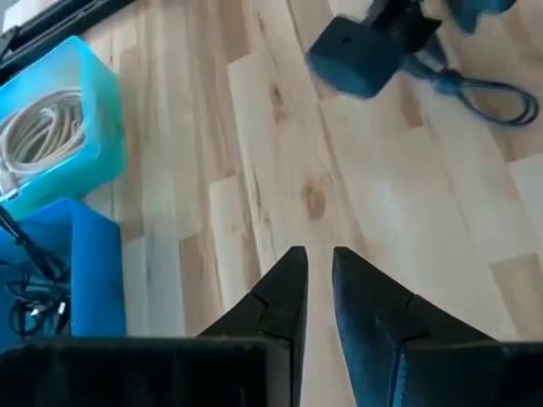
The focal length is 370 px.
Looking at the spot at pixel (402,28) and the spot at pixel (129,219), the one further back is the spot at pixel (129,219).
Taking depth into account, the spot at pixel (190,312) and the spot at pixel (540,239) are 301 millimetres apart.
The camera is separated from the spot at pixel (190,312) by 357 millimetres.
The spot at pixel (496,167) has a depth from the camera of 277 millimetres.
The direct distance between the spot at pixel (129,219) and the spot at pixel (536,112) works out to 411 millimetres.
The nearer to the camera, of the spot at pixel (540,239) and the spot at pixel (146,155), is the spot at pixel (540,239).
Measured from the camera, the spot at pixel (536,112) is 276 millimetres away.
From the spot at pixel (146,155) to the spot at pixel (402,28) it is 322 millimetres.
